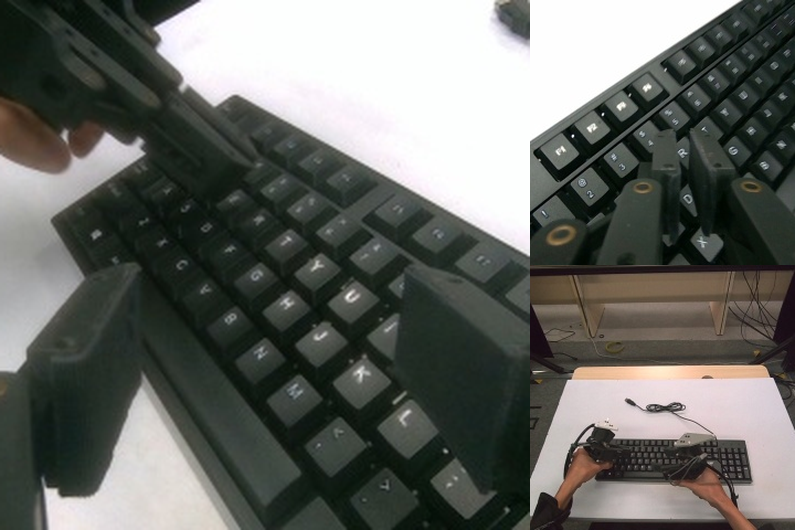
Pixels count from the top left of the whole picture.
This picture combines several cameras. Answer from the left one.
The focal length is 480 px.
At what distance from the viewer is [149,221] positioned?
22.4 cm

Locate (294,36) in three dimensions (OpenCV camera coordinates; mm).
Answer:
(21, -165, 349)

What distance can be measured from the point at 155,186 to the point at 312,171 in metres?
0.080

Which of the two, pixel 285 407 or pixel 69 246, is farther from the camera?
pixel 69 246

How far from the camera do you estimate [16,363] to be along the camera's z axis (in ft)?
0.692

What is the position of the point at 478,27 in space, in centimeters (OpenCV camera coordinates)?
(13.0, -14.5, 30.3)

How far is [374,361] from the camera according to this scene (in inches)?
6.27

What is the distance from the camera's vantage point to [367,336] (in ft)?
0.527

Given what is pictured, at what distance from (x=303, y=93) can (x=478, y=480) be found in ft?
0.862

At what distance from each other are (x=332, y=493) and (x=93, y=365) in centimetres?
9.3

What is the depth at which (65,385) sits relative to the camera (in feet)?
0.218

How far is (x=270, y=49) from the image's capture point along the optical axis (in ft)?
1.128

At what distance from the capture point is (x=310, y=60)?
322mm

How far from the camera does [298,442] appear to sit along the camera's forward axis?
0.481ft

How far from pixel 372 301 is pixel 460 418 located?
0.088 meters

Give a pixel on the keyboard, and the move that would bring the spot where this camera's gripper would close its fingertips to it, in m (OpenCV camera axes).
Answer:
[334, 298], offset (0.024, 0.006, 0.059)

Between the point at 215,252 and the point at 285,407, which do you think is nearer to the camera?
the point at 285,407

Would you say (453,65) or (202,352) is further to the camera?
(453,65)
